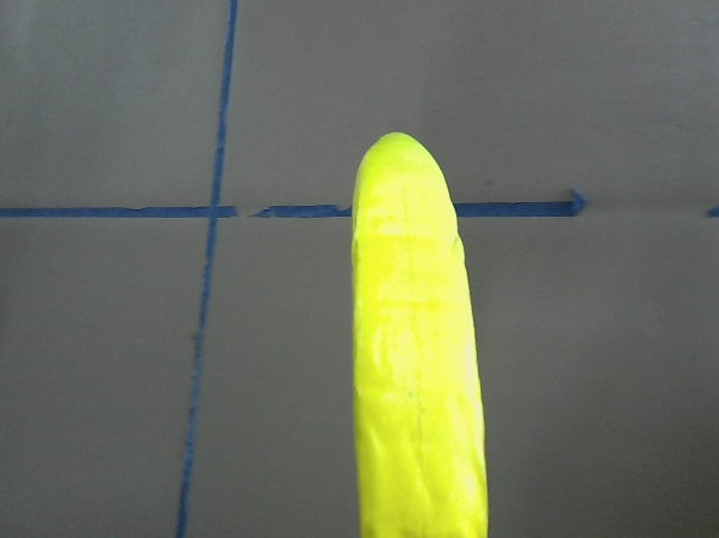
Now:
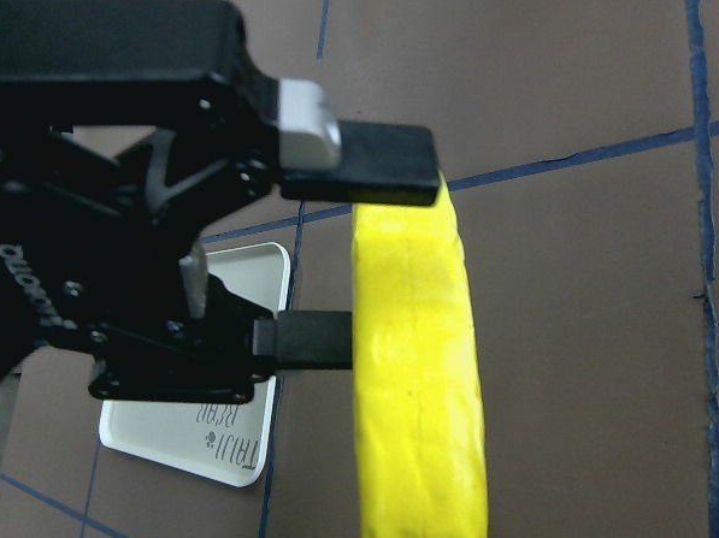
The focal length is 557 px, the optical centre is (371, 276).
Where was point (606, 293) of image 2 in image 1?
[148, 326]
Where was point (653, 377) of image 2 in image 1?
[164, 392]
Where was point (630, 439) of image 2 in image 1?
[148, 435]
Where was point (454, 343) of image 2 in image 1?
moved
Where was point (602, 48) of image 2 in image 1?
[170, 123]
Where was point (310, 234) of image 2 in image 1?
out of view
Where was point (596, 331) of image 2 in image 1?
[140, 354]
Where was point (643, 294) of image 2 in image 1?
[167, 331]
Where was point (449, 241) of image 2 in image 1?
moved
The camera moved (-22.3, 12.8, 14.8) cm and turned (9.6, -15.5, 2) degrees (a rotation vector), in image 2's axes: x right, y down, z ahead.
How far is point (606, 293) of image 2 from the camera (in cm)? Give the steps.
Match in image 1: (148, 326)
Lens distortion: small
With the camera's turn undone = (148, 326) rotated by (-9.6, 15.5, -2) degrees = (309, 421)
Parallax in x = 309 - 606 = -297 px
Pixels from centre = 309 - 371 = -62 px
Depth = (focal length · move right - pixels from centre · move ahead) / parallax = (557 · (-22.3) - (-62) · 14.8) / (-297) = (-12421.1 - (-917.6)) / (-297) = -11503.5 / (-297) = 38.7 cm
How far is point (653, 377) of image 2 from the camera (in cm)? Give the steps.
Match in image 1: (164, 392)
Lens distortion: small
With the camera's turn undone = (164, 392) rotated by (-9.6, 15.5, -2) degrees = (323, 489)
Parallax in x = 323 - 653 = -330 px
Pixels from centre = 323 - 371 = -48 px
Depth = (focal length · move right - pixels from centre · move ahead) / parallax = (557 · (-22.3) - (-48) · 14.8) / (-330) = (-12421.1 - (-710.4)) / (-330) = -11710.7 / (-330) = 35.5 cm
